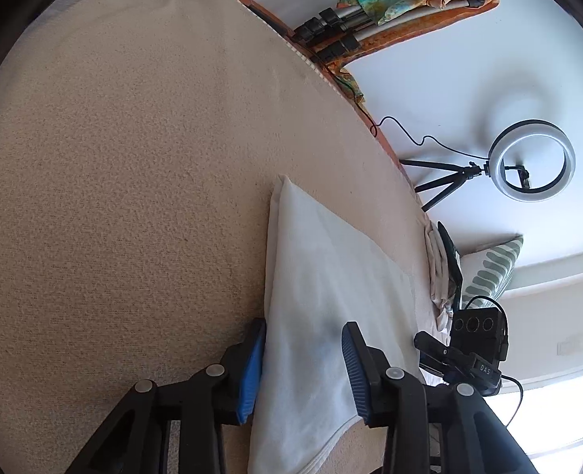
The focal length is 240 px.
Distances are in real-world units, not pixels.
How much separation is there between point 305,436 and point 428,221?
542 millimetres

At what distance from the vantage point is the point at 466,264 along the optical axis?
82.7 centimetres

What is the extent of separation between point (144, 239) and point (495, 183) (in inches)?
26.13

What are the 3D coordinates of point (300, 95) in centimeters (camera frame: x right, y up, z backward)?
(0.7, 14.2, -21.4)

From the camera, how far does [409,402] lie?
0.055m

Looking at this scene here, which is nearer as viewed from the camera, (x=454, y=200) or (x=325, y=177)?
(x=325, y=177)

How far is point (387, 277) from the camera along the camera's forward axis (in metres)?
0.213

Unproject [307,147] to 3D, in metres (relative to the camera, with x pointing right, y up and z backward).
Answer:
(0.013, 0.077, -0.198)

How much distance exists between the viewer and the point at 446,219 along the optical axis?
0.735 metres

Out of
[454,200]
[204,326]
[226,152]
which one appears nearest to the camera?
[204,326]

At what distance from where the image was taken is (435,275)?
46.0 centimetres

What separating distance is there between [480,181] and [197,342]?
2.484ft

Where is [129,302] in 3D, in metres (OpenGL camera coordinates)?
(-0.063, -0.023, -0.076)

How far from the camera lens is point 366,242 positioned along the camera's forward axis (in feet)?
0.664

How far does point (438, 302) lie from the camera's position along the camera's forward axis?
1.458ft

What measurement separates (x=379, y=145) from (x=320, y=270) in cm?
33.5

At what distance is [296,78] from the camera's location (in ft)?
0.726

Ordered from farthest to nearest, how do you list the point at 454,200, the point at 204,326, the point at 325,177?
the point at 454,200 → the point at 325,177 → the point at 204,326

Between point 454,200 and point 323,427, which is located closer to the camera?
point 323,427

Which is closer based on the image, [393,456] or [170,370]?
[393,456]

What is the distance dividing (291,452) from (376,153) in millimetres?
383

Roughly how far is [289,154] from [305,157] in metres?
0.020

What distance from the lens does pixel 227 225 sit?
0.120 metres
